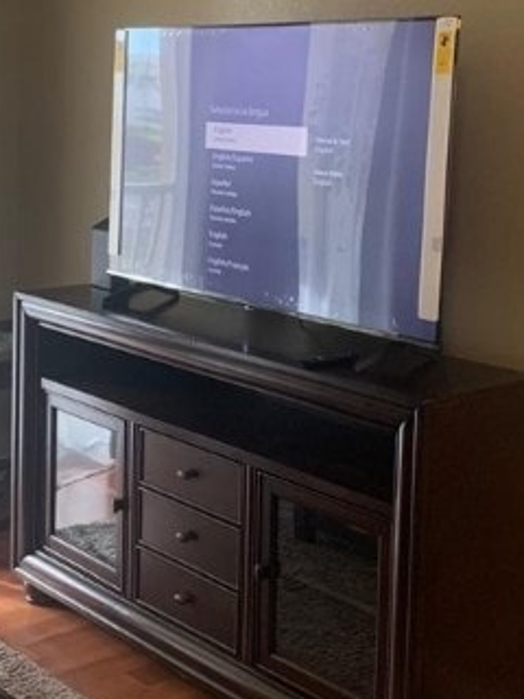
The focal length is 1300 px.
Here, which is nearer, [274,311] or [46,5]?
[274,311]

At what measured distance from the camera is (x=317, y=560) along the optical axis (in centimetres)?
272

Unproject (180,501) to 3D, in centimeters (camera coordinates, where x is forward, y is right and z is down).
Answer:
(302, -19, 35)

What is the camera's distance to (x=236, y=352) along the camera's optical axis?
2819 mm

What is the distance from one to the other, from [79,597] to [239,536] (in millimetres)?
656

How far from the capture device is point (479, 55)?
2826 millimetres

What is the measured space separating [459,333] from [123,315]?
0.81 m

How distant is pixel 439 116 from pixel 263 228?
59 cm

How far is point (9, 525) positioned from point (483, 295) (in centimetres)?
168

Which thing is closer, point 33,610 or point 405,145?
point 405,145

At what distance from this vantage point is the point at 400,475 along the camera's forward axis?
2.47 m

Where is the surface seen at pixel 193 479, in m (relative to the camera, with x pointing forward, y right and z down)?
(2.97, -0.16, 0.29)

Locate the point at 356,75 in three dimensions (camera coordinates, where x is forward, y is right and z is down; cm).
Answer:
(271, 20, -57)

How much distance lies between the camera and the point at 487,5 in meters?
2.80

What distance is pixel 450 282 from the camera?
9.68 feet

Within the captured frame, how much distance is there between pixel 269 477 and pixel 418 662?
18.8 inches

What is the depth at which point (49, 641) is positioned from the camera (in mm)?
3278

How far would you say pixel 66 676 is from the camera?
10.2 ft

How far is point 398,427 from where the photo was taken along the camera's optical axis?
247 centimetres

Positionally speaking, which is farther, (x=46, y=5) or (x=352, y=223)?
(x=46, y=5)

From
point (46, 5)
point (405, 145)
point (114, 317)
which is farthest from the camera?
point (46, 5)

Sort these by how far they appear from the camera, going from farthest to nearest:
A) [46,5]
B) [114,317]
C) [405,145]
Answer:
[46,5], [114,317], [405,145]

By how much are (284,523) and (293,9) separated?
1.32 m
